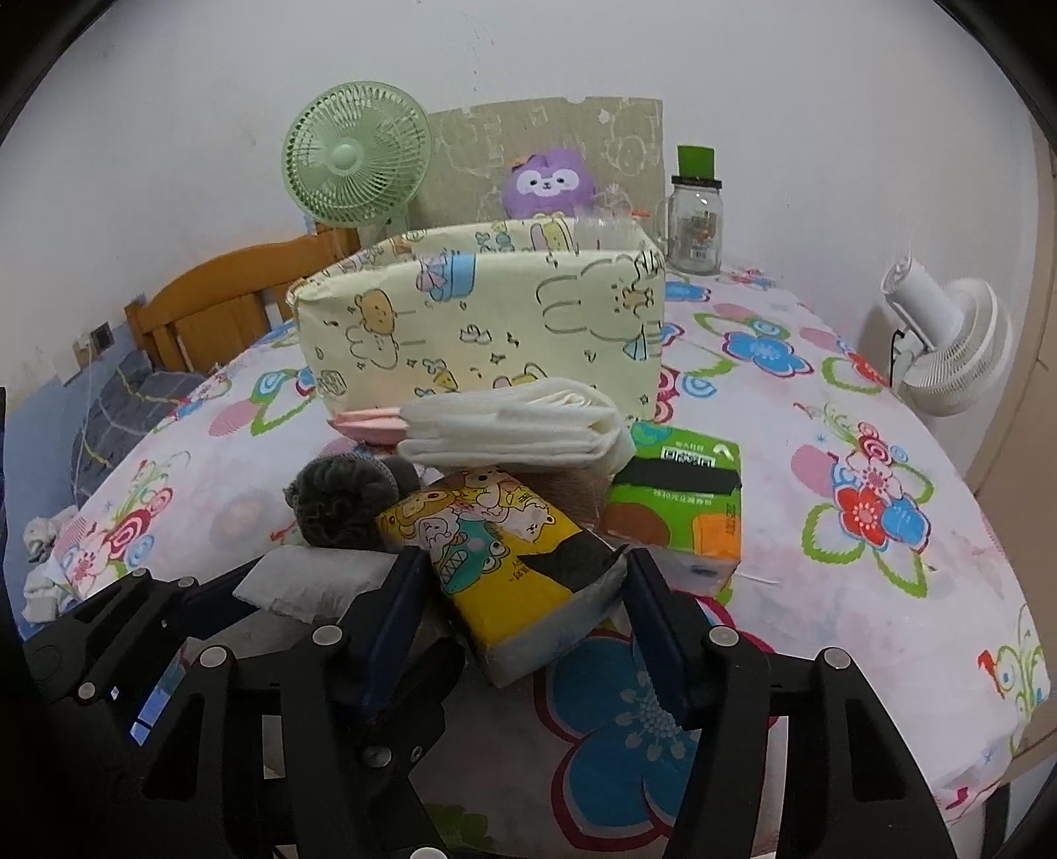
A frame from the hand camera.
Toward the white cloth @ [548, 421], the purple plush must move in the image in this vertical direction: down.
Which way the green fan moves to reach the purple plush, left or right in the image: right.
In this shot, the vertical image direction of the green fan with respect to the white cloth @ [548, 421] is up.
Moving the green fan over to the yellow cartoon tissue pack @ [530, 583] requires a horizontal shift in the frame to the right.
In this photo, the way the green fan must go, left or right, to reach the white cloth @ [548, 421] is right.
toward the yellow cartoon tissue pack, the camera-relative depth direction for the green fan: closer
